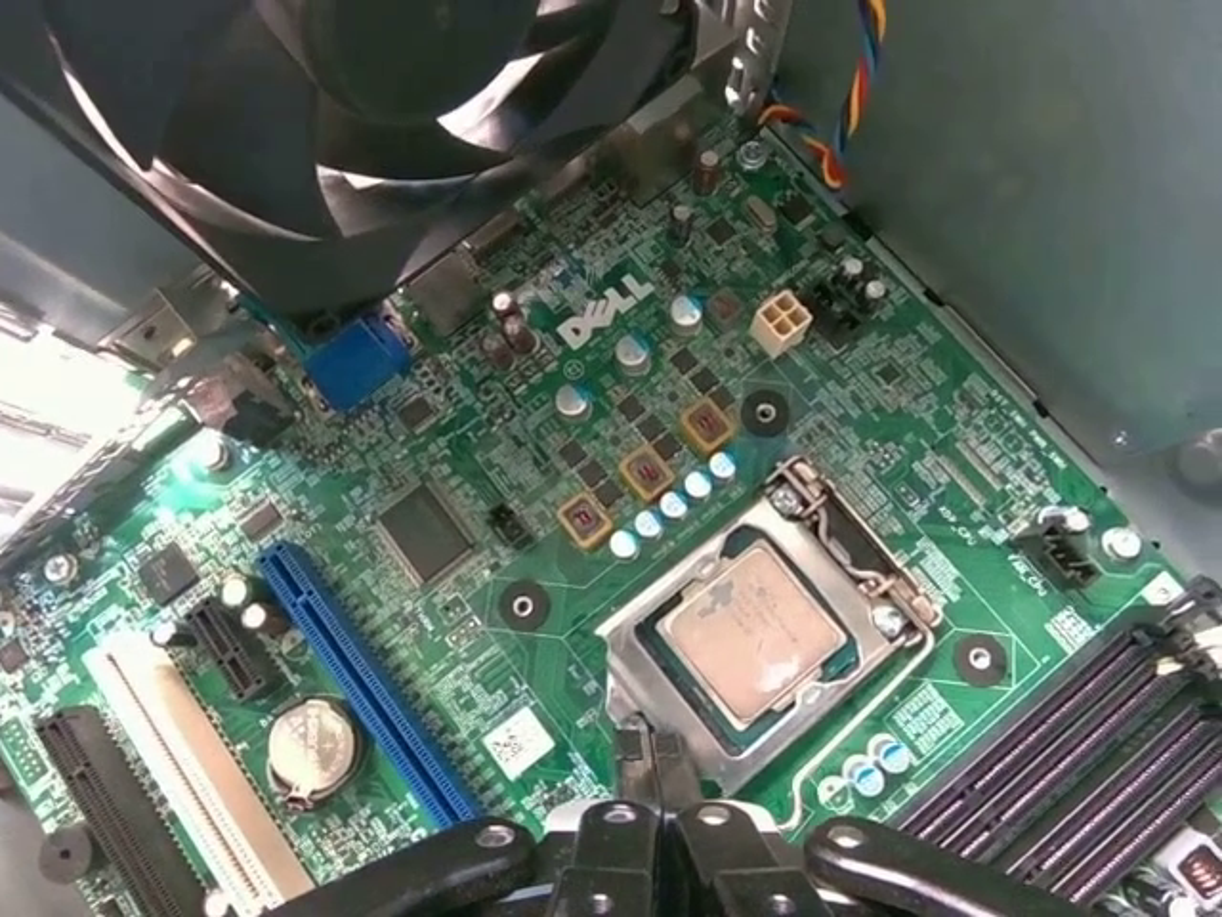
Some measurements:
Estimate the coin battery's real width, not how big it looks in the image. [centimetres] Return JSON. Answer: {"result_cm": 2.3}
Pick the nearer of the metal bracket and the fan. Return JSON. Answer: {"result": "fan"}
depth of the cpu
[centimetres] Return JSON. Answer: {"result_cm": 16.4}
